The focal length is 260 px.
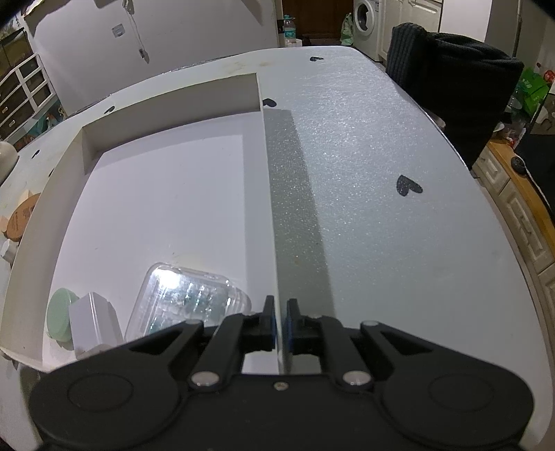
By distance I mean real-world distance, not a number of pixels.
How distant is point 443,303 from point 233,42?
1166mm

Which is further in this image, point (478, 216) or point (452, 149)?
point (452, 149)

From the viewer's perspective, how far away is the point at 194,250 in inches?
7.86

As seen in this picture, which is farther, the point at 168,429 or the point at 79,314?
the point at 79,314

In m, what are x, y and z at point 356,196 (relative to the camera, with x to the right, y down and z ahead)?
(0.062, -0.038, 0.215)

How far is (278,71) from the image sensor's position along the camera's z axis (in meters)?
0.367

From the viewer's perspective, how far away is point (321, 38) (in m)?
2.353

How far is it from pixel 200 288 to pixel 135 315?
6.0 centimetres

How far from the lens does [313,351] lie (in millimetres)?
90

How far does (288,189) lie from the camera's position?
22.5 centimetres

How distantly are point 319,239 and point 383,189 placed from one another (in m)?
0.080

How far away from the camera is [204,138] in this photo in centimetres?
27.6

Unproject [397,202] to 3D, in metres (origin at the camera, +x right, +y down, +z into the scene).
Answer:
(0.100, -0.034, 0.210)

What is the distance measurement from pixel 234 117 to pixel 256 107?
0.103 ft

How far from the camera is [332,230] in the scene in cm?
20.0

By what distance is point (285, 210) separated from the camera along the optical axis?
21.3 cm

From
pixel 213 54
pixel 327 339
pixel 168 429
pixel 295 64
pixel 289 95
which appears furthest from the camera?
pixel 213 54

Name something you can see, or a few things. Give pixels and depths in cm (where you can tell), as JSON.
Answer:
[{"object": "shallow white box", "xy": [166, 205], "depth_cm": 22.8}, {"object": "small white box", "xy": [93, 322], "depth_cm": 14.6}, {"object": "green disc", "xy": [58, 316]}, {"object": "black chair", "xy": [457, 90], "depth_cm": 35.4}, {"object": "clear plastic case", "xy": [187, 295]}, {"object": "white table", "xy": [381, 173], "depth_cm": 22.8}]
